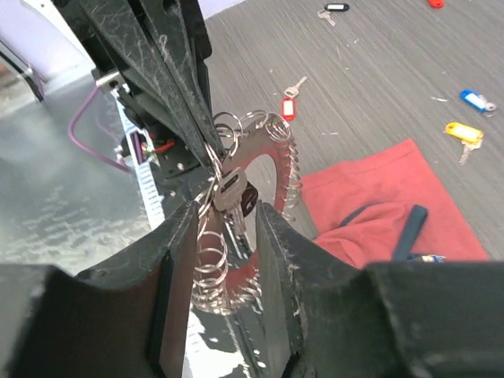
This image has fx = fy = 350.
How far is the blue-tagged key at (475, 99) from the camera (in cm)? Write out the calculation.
Real size ~ 5.2 cm
Endpoints: (463, 91), (493, 112)
Size in pixels = sqrt((493 - 463)**2 + (112 - 91)**2) = 37 px
Distance = focal length * real size / size in pixels = 350 * 5.2 / 37 = 49.2 cm
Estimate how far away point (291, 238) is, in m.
0.099
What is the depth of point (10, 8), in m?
0.670
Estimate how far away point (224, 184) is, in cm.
18.9
